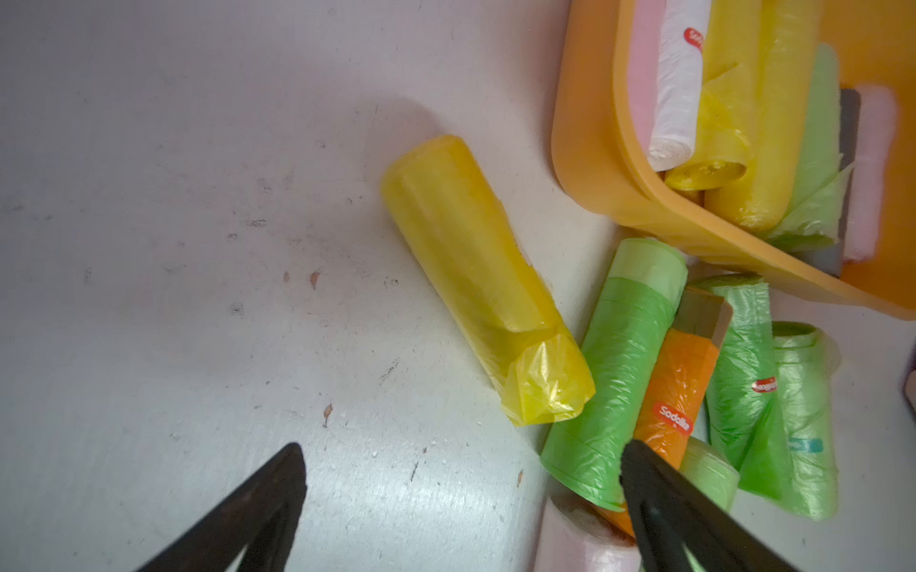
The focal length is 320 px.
Q: If you push the light green roll at (806, 229) sideways from its left side, as seen from the camera, does it move toward the gripper or away from the gripper?
A: away from the gripper
Q: In a per-half count of items, which half's total, right or left, does the yellow roll at (752, 201) add to?
A: right
